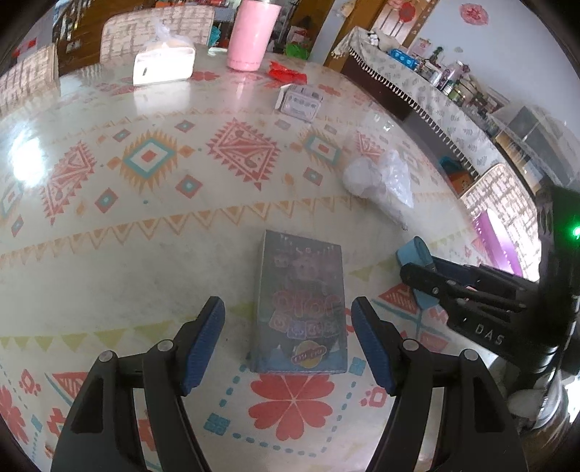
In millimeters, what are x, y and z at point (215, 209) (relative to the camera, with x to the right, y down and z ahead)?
(-54, -24, 157)

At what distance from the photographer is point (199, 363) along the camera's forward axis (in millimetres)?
72

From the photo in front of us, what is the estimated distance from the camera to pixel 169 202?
14.8 centimetres

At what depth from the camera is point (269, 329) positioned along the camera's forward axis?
0.11 meters

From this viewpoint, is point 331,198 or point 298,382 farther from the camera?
point 331,198

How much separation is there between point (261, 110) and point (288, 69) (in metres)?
0.18

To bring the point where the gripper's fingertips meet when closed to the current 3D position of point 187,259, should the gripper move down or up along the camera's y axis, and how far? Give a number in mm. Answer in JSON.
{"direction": "up", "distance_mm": 23}

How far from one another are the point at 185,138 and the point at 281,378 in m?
0.22

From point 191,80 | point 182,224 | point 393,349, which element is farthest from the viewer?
point 191,80

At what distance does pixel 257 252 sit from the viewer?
0.495ft

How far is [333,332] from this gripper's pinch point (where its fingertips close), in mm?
34

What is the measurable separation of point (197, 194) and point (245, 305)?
9.1 centimetres

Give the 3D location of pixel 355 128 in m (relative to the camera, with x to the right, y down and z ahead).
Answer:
(0.104, -0.176, 0.305)

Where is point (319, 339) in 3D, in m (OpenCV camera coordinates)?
(0.017, 0.055, 0.116)

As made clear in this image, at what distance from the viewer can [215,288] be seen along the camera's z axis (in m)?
0.13

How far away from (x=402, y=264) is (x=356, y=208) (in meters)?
0.07

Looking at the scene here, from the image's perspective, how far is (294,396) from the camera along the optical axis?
11.0 centimetres

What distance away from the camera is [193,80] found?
25.3 cm

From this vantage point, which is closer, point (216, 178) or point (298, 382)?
point (298, 382)

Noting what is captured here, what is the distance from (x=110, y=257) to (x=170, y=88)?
0.26 metres

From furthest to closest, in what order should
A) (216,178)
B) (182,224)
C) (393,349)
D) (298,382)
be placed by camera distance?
(216,178) → (182,224) → (298,382) → (393,349)

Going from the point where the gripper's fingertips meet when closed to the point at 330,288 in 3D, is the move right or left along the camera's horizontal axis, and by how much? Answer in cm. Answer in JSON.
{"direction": "right", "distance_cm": 2.7}

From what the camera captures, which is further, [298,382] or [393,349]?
[298,382]

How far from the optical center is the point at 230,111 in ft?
0.75

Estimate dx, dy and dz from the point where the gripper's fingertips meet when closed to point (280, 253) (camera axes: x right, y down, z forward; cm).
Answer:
(-0.5, -2.8, 0.6)

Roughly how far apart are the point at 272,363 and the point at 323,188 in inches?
6.23

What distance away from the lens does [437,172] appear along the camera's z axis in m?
0.35
